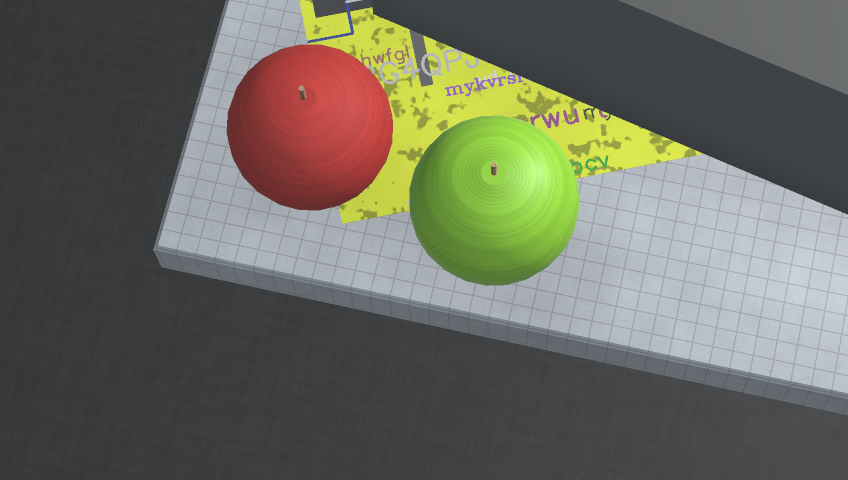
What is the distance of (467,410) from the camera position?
1770 millimetres

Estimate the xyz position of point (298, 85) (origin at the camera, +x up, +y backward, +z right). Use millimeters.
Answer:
(68, -908, -55)

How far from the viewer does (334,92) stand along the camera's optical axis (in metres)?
0.908

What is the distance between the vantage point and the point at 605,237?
95.4 centimetres

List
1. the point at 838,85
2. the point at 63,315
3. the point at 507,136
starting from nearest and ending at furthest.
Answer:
the point at 838,85 → the point at 507,136 → the point at 63,315

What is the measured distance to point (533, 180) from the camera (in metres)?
0.892

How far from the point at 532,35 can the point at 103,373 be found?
3.093 feet

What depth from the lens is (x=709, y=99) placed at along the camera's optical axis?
90.8 centimetres

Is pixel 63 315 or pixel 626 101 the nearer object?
pixel 626 101

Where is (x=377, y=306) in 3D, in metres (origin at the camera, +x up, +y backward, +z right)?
(-0.031, -0.963, -0.022)

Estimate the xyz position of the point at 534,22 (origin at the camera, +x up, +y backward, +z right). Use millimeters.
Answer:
(96, -918, 49)

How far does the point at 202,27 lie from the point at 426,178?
1028mm

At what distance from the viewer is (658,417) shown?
5.784 ft

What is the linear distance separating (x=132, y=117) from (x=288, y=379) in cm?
28.6

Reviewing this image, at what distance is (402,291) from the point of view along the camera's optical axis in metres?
0.948

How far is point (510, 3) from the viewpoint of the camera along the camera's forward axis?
2.992ft

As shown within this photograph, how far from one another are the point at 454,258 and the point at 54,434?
94.7cm

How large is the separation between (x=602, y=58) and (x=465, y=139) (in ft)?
0.242

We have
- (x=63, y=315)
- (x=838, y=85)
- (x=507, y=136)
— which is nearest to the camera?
(x=838, y=85)

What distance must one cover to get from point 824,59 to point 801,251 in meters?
0.096

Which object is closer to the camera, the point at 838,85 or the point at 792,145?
the point at 838,85

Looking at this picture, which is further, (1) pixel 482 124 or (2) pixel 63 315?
(2) pixel 63 315

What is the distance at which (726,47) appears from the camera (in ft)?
2.803
